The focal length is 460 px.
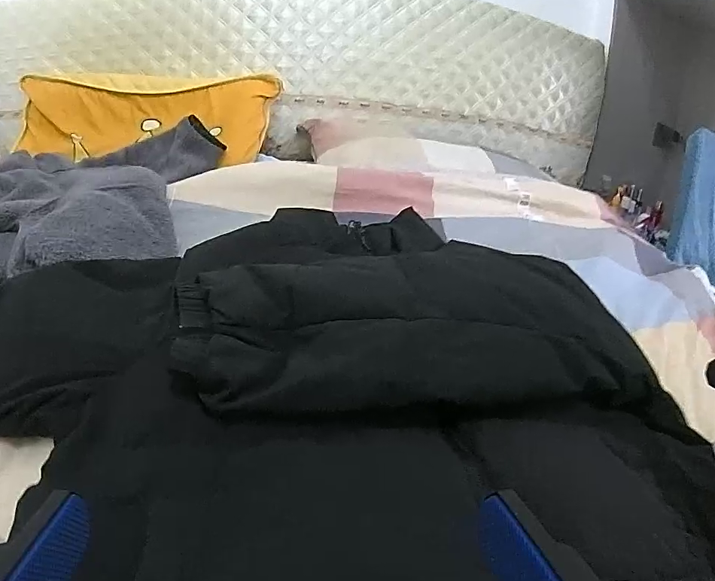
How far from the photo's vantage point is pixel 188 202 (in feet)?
2.159

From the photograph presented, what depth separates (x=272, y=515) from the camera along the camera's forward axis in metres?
0.221

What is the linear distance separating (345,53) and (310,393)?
1.000 m

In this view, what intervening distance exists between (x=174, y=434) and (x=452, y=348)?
0.198m

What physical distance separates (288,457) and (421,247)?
13.62 inches

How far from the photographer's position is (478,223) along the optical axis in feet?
2.495

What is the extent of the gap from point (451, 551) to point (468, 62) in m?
1.181

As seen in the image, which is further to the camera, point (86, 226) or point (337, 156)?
point (337, 156)

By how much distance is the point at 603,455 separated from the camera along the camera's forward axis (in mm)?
298

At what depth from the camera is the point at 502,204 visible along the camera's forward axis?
841 mm

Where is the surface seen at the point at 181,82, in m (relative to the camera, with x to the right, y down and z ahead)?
(-0.380, -0.494, 0.938)

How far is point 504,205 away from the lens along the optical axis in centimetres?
84.3

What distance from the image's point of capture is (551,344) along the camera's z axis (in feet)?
1.112

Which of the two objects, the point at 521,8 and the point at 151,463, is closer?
the point at 151,463

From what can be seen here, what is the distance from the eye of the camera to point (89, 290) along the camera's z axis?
0.374 meters

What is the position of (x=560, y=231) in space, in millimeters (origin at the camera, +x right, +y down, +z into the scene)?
(373, -117, 791)

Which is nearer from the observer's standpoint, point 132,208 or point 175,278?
point 175,278

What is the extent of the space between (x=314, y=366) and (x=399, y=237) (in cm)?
29.9

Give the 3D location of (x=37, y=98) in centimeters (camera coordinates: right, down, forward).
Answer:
(-71.0, -48.5, 82.7)

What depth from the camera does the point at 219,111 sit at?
91.2cm

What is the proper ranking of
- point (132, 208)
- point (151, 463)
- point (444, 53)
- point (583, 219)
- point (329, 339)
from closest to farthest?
point (151, 463) → point (329, 339) → point (132, 208) → point (583, 219) → point (444, 53)

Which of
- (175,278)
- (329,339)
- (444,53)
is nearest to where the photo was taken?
(329,339)

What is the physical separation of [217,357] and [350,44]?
995 millimetres
